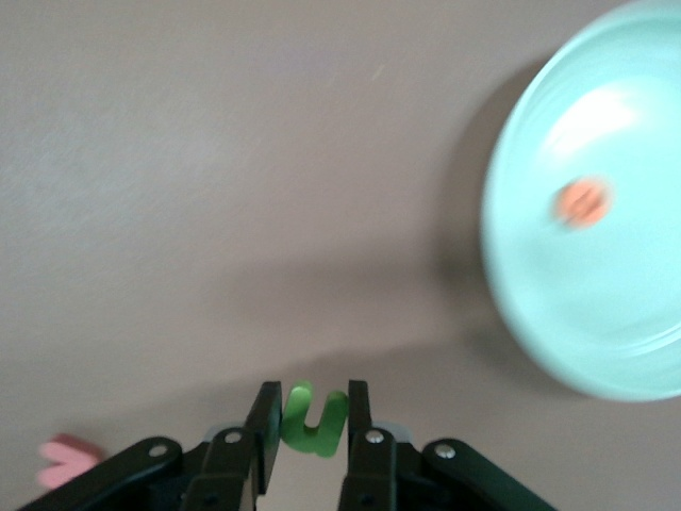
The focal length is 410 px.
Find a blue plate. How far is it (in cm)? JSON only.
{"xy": [587, 292], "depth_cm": 22.9}
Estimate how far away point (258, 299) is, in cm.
21.1
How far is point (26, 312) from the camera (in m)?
0.197
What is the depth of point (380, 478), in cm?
9.3
